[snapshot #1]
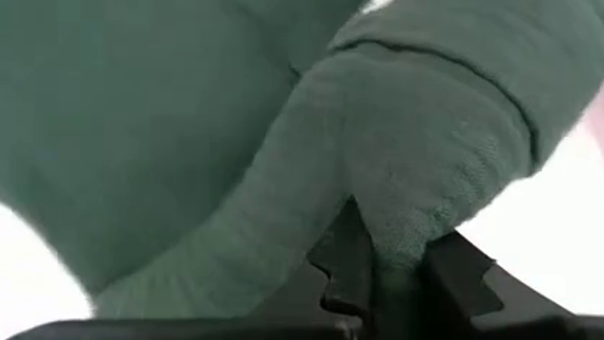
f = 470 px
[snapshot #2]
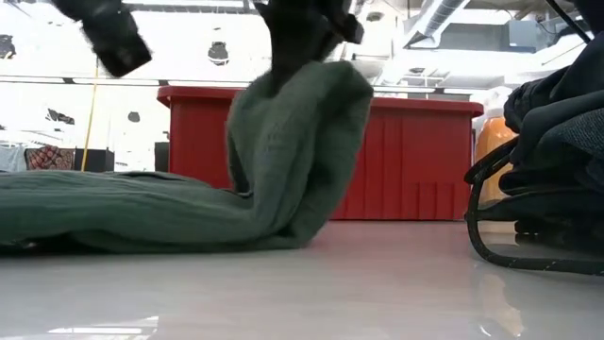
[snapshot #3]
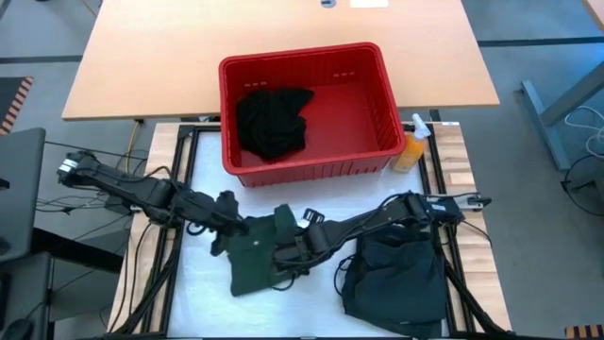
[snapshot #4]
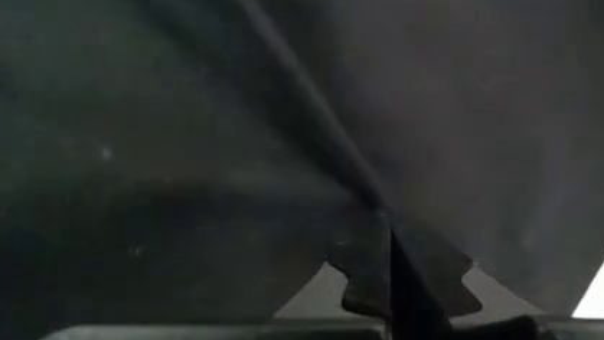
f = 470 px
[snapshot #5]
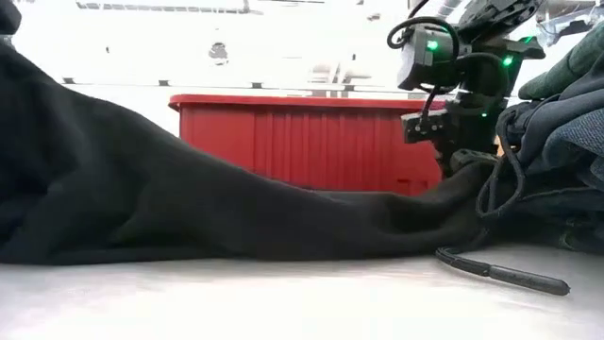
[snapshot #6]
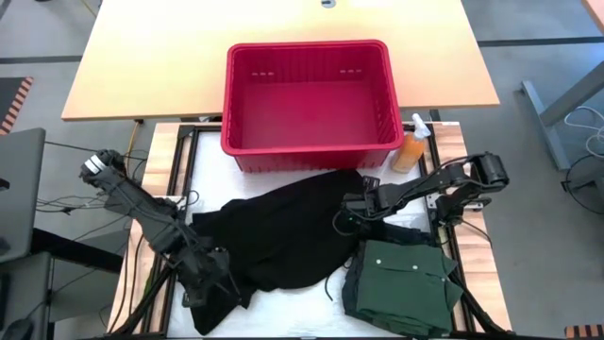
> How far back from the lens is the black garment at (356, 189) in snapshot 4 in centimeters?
12.3 cm
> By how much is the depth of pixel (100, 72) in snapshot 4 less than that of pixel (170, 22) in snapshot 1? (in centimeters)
9.8 cm
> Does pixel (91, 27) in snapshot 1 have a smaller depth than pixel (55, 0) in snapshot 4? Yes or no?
no
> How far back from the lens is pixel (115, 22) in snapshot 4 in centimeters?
9.9 cm
